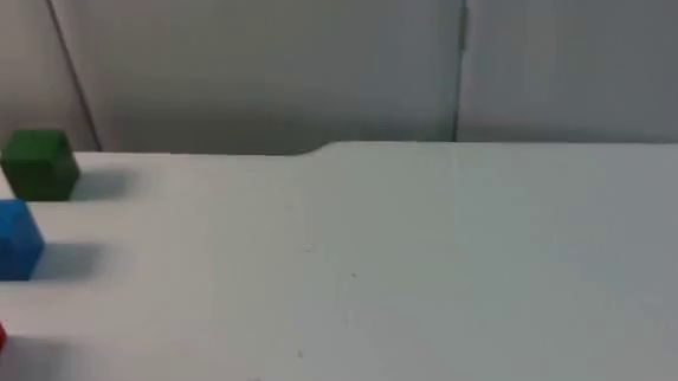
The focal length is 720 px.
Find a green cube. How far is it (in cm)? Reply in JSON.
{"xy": [40, 167], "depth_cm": 67.6}
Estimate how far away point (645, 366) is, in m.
0.555
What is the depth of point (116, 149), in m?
0.829
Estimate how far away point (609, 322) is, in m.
0.587
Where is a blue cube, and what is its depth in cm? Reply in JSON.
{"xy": [21, 244], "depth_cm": 61.3}
